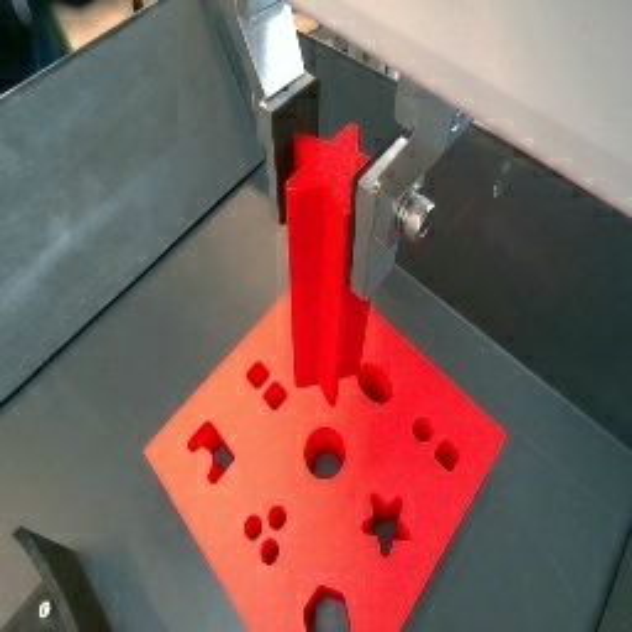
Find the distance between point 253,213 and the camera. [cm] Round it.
54
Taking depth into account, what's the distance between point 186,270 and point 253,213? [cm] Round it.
11
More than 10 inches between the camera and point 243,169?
yep
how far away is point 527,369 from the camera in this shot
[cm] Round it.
41
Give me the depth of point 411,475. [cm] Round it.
32
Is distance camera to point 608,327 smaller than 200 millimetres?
nope
